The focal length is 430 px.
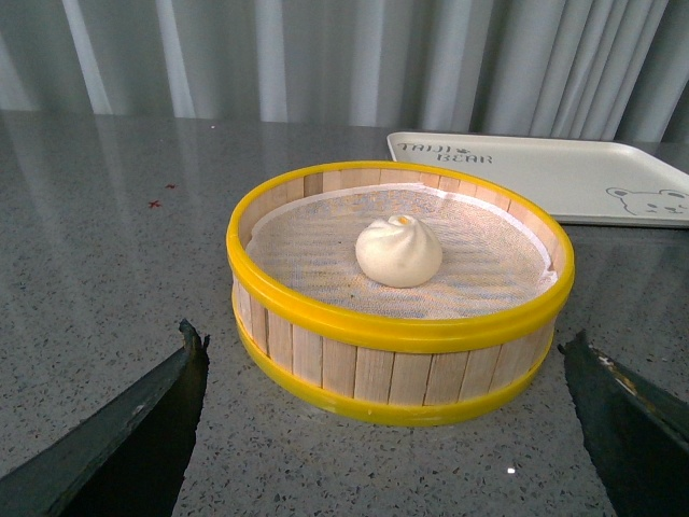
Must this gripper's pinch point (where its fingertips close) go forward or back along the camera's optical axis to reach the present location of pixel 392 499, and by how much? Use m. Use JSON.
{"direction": "forward", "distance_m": 0.094}

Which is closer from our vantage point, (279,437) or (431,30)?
(279,437)

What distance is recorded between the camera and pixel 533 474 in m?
0.21

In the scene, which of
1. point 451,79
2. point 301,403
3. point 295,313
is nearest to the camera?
point 295,313

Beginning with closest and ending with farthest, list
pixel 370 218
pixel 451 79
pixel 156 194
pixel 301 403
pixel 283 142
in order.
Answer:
pixel 301 403, pixel 370 218, pixel 156 194, pixel 283 142, pixel 451 79

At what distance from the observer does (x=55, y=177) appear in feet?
1.61

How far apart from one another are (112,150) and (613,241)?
24.28 inches

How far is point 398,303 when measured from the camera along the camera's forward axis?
27.6cm

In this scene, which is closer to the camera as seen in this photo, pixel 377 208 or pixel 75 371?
pixel 75 371

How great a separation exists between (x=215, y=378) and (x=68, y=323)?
4.60 inches

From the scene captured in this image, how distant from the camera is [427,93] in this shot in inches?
28.71

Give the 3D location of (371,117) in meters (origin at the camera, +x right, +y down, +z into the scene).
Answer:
(0.047, -0.251, 0.733)

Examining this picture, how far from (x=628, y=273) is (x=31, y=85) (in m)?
0.90

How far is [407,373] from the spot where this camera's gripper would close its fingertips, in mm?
111

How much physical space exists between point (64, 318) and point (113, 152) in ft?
1.18

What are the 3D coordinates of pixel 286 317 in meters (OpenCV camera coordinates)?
(-0.029, 0.026, 0.213)

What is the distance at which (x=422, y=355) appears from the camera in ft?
0.66

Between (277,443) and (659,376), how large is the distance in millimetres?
243

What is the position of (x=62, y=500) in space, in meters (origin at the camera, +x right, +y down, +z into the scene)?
(-0.037, 0.031, 0.057)

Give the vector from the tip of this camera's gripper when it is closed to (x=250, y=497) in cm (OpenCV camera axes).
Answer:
(-5.2, 8.3, 9.1)

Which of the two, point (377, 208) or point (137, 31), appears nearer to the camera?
point (377, 208)

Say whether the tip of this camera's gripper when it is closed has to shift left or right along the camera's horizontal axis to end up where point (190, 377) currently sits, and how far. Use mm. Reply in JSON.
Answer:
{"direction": "left", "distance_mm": 41}

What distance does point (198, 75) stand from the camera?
0.69 m

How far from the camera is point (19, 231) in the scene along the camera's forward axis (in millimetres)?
384

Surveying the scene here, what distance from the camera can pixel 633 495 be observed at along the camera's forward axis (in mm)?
80

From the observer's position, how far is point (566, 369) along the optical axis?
10.0 centimetres

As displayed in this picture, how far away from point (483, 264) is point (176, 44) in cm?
60.1
